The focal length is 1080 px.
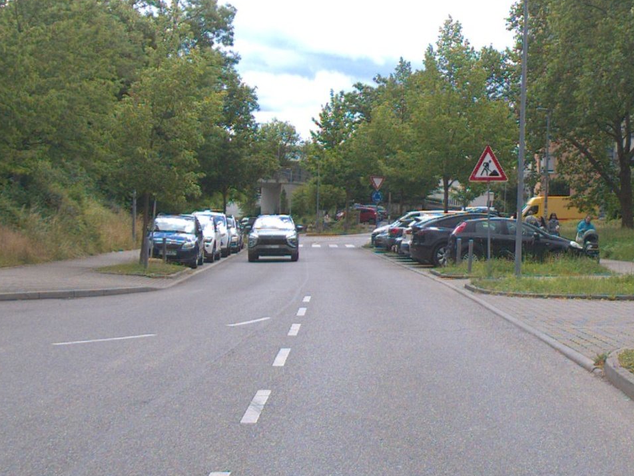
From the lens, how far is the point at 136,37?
55.2m

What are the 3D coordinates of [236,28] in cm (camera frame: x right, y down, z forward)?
(-512, -1271, 6894)

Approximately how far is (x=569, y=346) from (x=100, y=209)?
33280 millimetres

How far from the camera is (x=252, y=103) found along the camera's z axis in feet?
196

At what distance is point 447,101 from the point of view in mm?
43119

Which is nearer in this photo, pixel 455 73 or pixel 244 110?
pixel 455 73

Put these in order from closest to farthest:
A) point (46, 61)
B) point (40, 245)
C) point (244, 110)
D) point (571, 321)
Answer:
point (571, 321), point (40, 245), point (46, 61), point (244, 110)

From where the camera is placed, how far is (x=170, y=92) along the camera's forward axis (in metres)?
27.4

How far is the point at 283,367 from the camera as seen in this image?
10.7 metres

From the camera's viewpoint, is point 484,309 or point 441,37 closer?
point 484,309

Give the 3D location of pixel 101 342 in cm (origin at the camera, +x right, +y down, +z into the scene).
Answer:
(-250, 116, 1296)

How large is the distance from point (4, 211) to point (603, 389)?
78.6 feet

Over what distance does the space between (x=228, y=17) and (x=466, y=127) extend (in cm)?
3035

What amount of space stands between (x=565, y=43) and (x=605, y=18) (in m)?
3.08

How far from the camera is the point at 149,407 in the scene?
8.58m

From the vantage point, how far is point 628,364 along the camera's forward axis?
964 centimetres

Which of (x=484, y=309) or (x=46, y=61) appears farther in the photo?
(x=46, y=61)

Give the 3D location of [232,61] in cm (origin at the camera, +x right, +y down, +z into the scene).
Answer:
(-526, -1058, 6822)

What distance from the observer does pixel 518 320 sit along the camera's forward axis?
15.1 meters

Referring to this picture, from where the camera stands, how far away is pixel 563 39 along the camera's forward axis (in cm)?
5236

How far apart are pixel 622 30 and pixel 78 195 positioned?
79.6ft

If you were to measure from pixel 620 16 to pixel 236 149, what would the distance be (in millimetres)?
21219

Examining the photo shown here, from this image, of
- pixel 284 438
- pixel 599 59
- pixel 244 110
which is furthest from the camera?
pixel 244 110
